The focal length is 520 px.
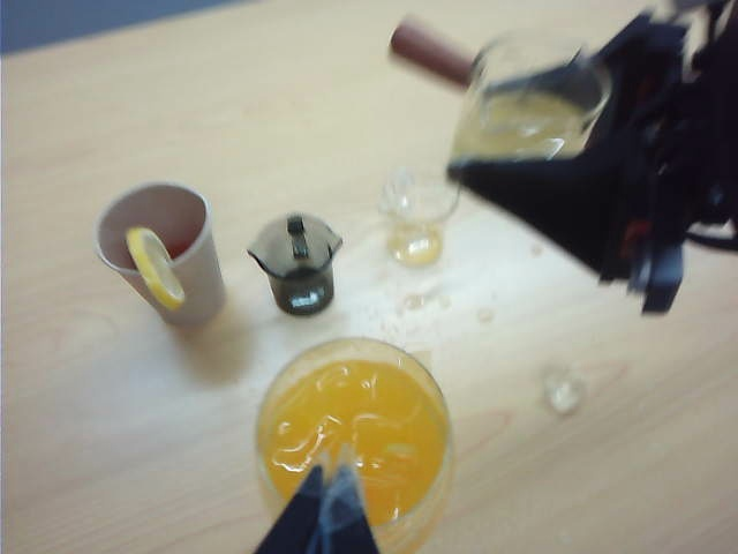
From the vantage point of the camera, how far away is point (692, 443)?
0.373 meters

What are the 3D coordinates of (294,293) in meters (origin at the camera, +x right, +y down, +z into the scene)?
(-0.063, 0.011, 0.391)

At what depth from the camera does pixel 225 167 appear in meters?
0.508

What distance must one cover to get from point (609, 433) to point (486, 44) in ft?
1.504

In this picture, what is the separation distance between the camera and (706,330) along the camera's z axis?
42.2cm

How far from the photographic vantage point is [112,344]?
406 millimetres

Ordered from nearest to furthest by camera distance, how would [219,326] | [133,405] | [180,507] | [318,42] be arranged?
[180,507]
[133,405]
[219,326]
[318,42]

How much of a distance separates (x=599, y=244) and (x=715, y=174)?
0.166ft

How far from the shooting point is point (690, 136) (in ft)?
0.655

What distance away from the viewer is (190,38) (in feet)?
2.027

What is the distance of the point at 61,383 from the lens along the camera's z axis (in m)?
0.389

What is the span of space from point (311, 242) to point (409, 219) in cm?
10.5

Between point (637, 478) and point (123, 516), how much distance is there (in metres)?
0.342

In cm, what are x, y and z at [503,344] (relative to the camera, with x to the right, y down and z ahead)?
(9.8, 5.2, 41.2)

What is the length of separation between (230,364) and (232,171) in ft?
0.662

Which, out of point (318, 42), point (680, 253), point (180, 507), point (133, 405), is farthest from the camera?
point (318, 42)

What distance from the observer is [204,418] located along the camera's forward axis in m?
0.376

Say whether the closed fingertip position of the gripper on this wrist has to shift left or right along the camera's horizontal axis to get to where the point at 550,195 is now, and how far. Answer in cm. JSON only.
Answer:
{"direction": "right", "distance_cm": 7.6}

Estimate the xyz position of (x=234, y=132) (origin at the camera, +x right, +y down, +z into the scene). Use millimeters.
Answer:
(-147, -149, 535)

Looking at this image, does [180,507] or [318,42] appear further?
[318,42]

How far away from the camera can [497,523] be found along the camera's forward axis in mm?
342

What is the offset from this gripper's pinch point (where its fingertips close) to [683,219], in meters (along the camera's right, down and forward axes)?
(0.121, -0.059, 0.098)

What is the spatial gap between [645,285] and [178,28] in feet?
2.072

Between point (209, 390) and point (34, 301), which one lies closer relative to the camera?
point (209, 390)

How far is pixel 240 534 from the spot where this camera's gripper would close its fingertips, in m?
0.283

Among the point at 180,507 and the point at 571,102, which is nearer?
the point at 571,102

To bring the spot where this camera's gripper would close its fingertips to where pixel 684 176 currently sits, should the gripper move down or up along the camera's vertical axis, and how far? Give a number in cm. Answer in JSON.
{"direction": "up", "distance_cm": 7.8}
